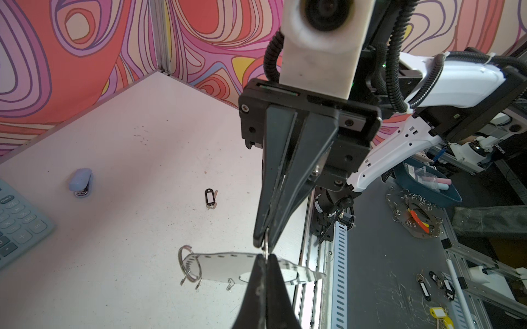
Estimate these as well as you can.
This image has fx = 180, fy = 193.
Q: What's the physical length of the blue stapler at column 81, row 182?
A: 6.0 cm
